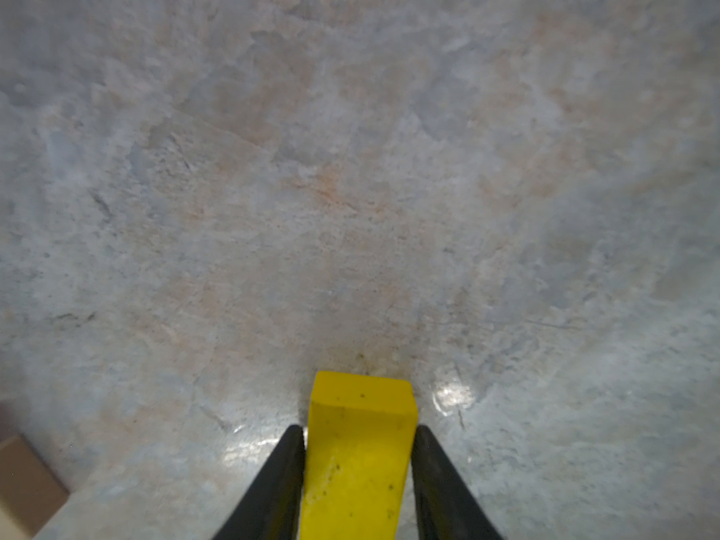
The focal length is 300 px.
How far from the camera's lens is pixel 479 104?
0.255 feet

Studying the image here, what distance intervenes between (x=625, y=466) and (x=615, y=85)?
0.379 ft

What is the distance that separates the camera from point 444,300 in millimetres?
92

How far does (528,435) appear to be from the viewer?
10.3 centimetres

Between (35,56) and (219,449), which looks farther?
(219,449)

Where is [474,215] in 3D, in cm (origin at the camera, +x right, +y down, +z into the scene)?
(3.2, -1.4, 8.5)

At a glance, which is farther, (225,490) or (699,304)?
(225,490)

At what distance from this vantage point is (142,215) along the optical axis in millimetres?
87

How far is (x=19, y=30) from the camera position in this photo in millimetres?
76

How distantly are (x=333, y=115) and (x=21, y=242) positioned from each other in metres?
0.098

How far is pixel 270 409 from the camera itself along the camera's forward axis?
4.03 inches

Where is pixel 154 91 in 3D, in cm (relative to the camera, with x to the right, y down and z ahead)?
(-5.4, -4.3, 7.9)

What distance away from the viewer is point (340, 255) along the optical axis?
0.089 meters

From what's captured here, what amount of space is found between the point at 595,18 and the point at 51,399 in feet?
0.627

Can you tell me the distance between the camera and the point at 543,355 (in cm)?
9.5

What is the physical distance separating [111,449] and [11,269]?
0.211 feet

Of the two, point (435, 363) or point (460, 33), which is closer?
point (460, 33)

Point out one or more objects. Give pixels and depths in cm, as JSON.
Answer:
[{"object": "short yellow block", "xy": [362, 449], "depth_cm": 8.3}]
